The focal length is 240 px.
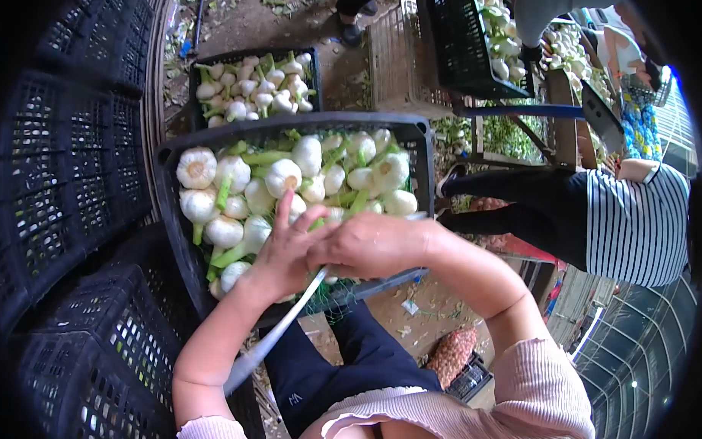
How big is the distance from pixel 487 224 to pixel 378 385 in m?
1.344

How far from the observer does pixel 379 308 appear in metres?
1.381

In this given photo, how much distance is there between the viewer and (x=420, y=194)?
43.7cm

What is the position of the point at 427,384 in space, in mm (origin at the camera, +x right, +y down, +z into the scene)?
(162, 341, 385)

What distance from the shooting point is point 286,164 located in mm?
283

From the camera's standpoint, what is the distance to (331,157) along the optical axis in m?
0.350

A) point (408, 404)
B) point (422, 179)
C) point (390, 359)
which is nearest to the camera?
point (408, 404)

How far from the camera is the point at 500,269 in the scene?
23.3 cm

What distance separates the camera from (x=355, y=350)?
52.9 centimetres

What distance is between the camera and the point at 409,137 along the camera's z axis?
0.427 meters

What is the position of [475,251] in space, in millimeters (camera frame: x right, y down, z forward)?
(141, 35, 238)

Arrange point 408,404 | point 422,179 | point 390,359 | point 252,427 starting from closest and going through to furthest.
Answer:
point 408,404, point 422,179, point 390,359, point 252,427

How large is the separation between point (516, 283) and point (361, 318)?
1.612 feet

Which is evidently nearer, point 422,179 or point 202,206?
point 202,206

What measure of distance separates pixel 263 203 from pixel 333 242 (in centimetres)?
17.0

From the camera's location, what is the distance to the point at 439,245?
0.218 metres

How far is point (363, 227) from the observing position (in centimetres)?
22.1

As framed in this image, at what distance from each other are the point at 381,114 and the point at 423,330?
179.7 cm

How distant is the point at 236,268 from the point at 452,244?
10.92 inches

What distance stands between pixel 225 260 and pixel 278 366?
0.978ft

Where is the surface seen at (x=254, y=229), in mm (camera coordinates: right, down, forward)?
(-139, 14, 319)
